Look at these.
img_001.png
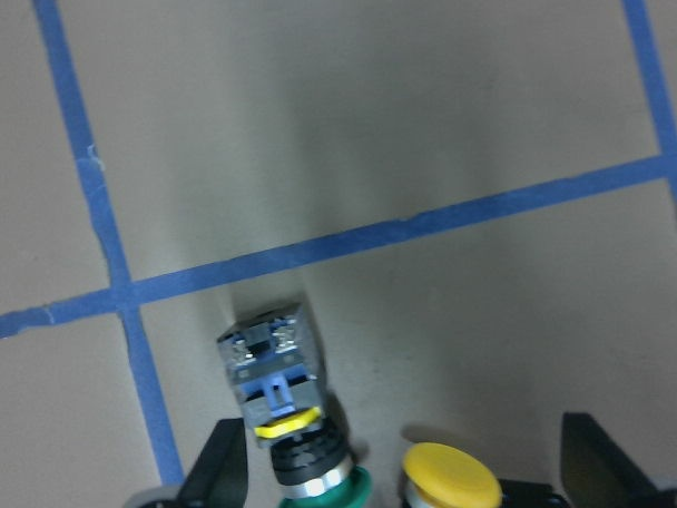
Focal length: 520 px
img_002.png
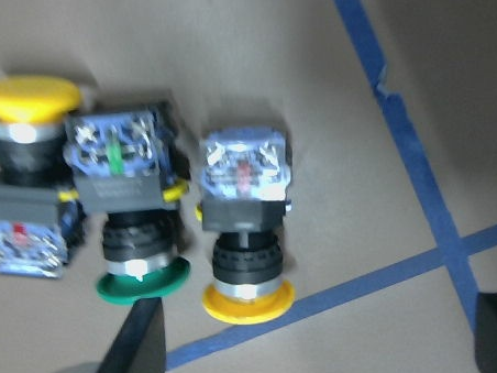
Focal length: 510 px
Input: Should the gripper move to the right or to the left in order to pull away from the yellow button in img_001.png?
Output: left
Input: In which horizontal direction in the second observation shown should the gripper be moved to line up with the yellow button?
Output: left
